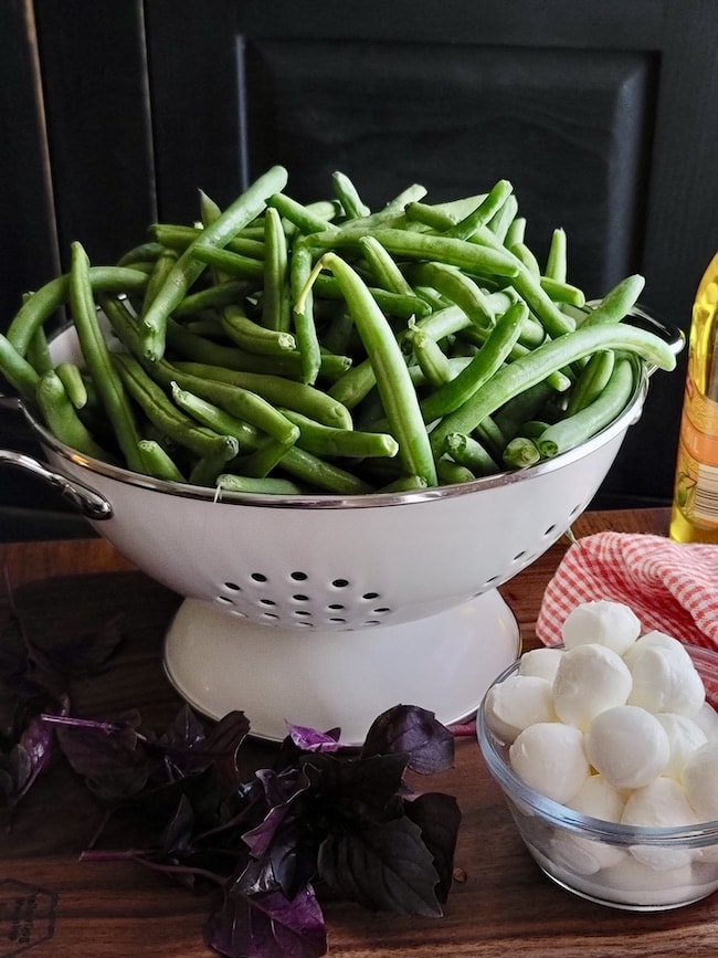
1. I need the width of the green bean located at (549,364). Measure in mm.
11mm
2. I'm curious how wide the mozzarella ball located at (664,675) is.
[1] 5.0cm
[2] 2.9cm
[2] 2.9cm
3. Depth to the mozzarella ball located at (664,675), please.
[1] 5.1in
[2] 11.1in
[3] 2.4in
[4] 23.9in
[4] 23.9in
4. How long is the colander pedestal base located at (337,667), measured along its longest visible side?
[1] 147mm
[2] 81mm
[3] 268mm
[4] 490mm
[1] 147mm
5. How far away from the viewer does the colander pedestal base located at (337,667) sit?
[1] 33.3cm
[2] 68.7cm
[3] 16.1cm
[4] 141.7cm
[2] 68.7cm
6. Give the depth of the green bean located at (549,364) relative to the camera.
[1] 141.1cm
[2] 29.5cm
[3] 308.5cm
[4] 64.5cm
[4] 64.5cm
